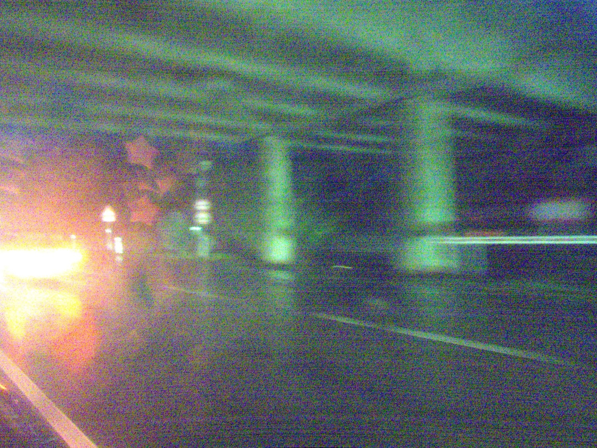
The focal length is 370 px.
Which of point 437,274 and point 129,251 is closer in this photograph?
point 437,274

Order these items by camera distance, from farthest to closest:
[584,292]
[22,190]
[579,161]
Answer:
[22,190] → [579,161] → [584,292]

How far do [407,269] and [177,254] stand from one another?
13166 mm

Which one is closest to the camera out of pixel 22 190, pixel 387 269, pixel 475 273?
pixel 475 273

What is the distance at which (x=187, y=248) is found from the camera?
24625 millimetres

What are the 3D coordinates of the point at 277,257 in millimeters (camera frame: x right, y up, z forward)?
(-886, -1350, 15769)

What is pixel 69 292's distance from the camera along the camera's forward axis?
369 inches

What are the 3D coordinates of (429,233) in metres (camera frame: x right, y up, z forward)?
(3.98, -0.28, 11.13)

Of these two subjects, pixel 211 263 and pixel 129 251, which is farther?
pixel 129 251

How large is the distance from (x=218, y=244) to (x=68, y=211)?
2685 cm

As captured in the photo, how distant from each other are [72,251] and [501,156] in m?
20.1

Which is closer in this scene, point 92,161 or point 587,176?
point 587,176

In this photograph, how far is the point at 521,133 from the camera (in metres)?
19.2

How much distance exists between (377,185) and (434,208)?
1425 cm

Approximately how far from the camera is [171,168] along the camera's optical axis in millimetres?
33323

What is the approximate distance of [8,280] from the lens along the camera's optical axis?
965 centimetres

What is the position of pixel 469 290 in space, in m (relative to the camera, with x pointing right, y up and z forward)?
(4.33, -1.63, 9.23)

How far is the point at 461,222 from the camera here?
9611 millimetres

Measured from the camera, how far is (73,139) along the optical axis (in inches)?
2154

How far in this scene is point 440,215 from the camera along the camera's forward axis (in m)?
11.1

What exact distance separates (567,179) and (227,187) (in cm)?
2419

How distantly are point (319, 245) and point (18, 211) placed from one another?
62154 mm

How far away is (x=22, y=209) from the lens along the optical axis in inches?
2422
